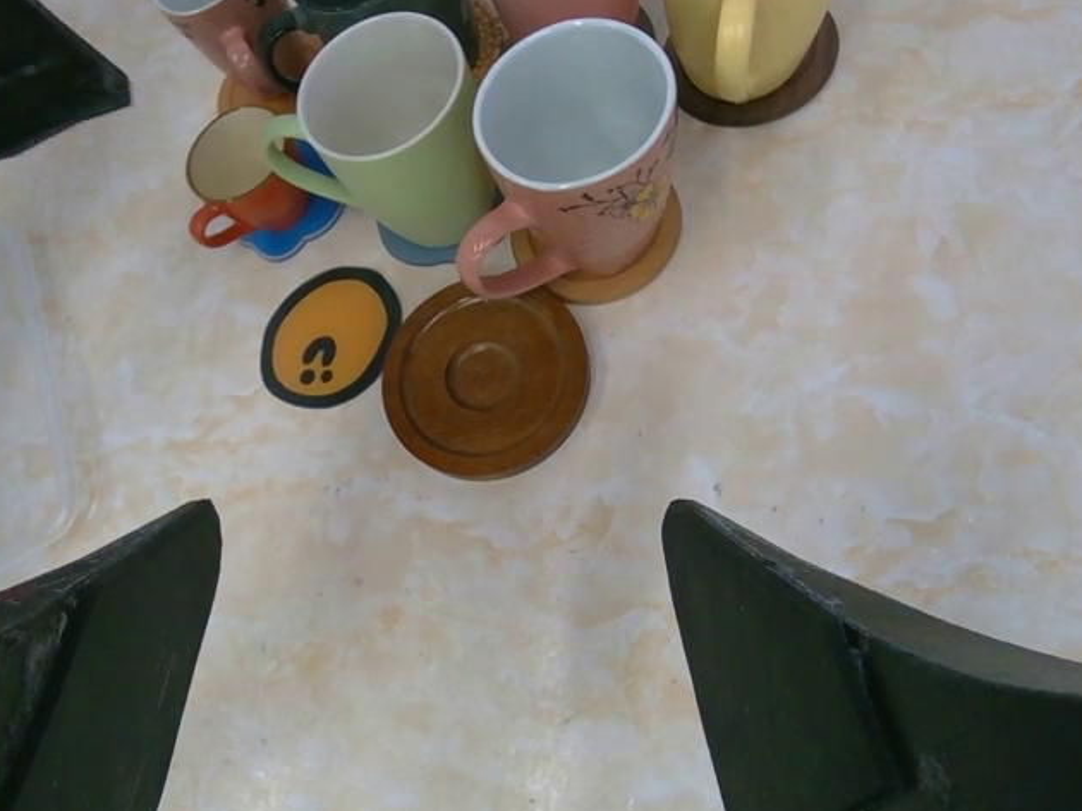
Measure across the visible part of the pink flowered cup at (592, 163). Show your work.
Real span ~ 7.7 cm
Edge pixels: (481, 151), (669, 172)
Apparent span = sqrt((669 - 481)**2 + (172 - 151)**2) = 189 px
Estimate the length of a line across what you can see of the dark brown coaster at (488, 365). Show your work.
Real span ~ 10.8 cm
Edge pixels: (384, 376), (588, 389)
Apparent span = sqrt((588 - 384)**2 + (389 - 376)**2) = 204 px
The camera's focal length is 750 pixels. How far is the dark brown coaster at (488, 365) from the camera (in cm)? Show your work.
Depth = focal length * real span / apparent span = 750 * 10.8 / 204 = 39.7 cm
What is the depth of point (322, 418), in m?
0.416
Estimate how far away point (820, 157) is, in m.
0.377
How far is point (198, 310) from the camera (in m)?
0.465
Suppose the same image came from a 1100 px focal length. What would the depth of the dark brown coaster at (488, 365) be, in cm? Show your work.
Depth = focal length * real span / apparent span = 1100 * 10.8 / 204 = 58.2 cm
